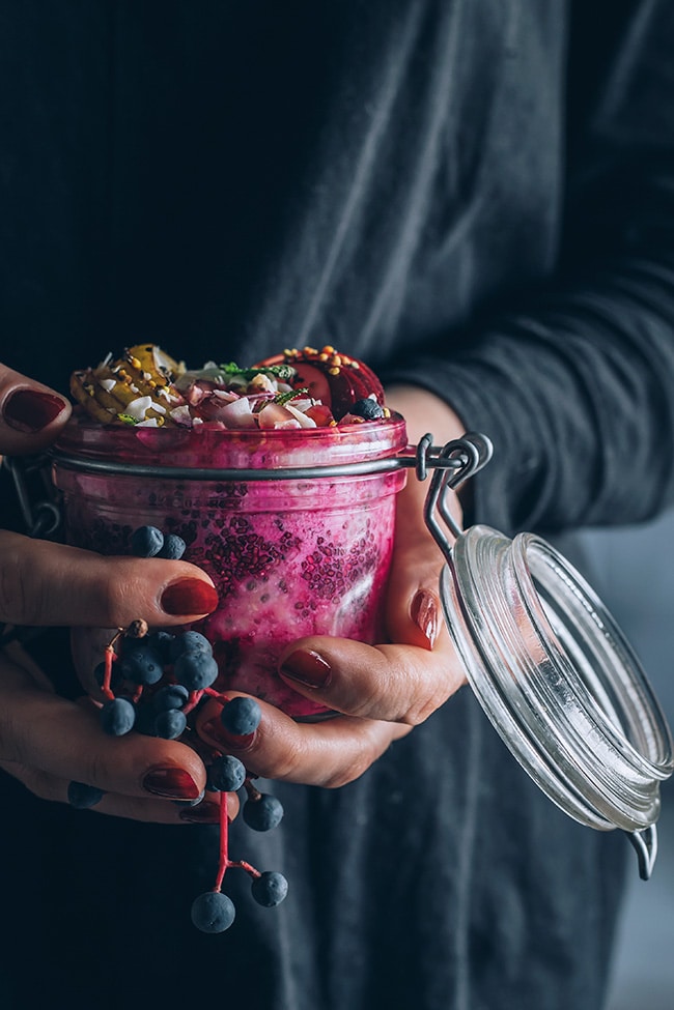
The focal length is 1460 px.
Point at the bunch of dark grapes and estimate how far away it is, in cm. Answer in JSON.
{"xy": [165, 713], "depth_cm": 33.9}
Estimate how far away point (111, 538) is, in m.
0.360
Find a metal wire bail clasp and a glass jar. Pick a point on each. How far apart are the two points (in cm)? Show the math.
Metal wire bail clasp: at (449, 480), depth ~ 37.2 cm
Glass jar: at (249, 528), depth ~ 35.1 cm
Difference across the image ~ 5.1 cm
Depth difference = 37.2 - 35.1 = 2.1 cm
Distance = sqrt(difference across the image**2 + depth difference**2) = sqrt(5.1**2 + 2.1**2) = 5.5 cm
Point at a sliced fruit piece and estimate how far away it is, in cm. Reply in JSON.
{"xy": [330, 377], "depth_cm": 37.9}
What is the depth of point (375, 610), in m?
0.381
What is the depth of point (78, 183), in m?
0.470
